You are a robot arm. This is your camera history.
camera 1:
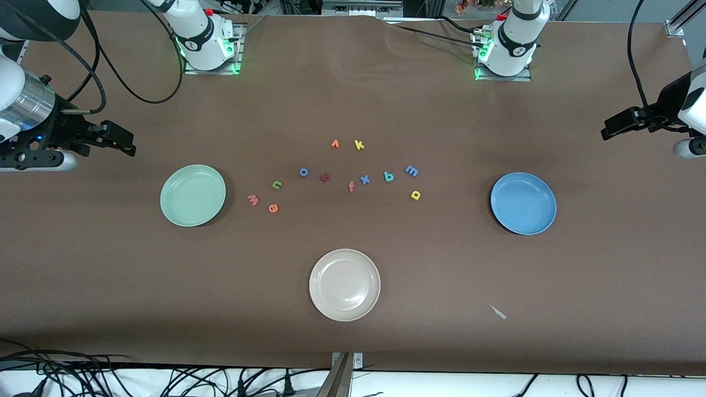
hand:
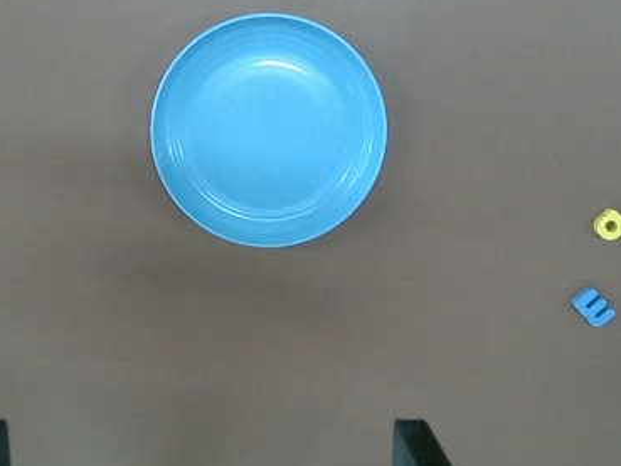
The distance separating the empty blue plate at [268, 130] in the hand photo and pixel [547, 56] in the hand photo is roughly 24 centimeters.
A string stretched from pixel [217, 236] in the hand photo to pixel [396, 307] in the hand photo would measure 18 centimeters.
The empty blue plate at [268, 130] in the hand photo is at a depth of 56 centimeters.
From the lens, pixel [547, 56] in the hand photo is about 56 centimeters away.
